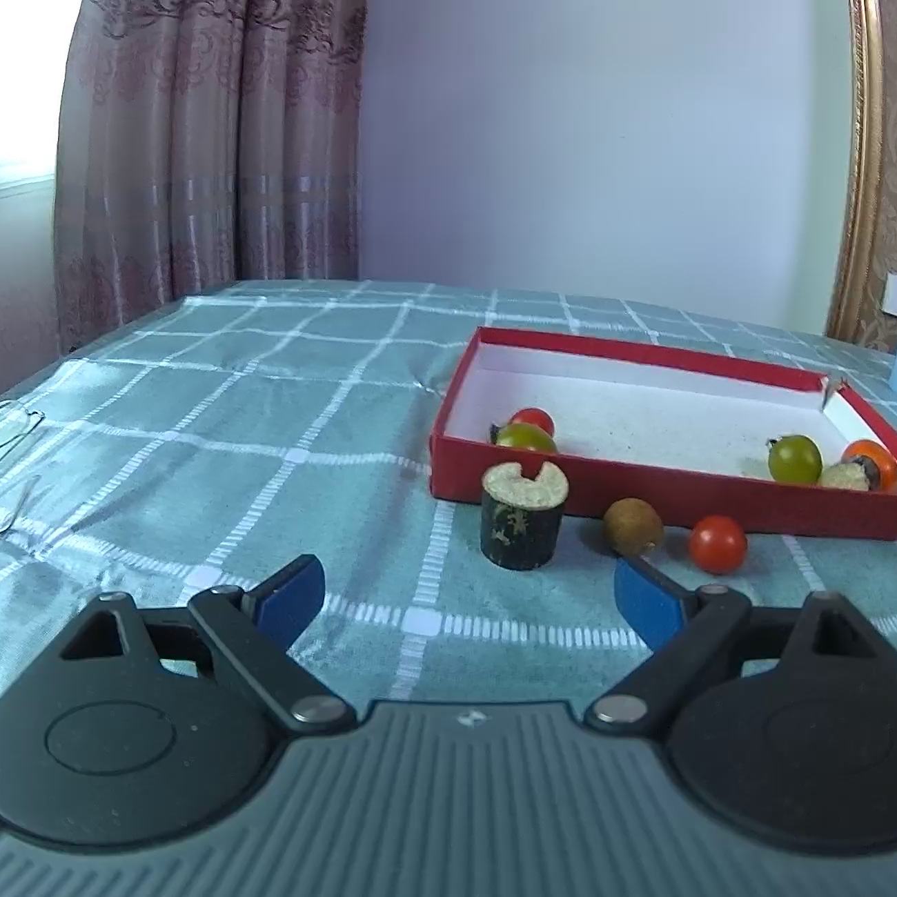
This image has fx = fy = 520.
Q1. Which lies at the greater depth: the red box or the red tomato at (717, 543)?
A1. The red box

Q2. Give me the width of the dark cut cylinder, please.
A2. 0.032 meters

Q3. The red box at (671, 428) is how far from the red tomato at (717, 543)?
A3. 0.141 meters

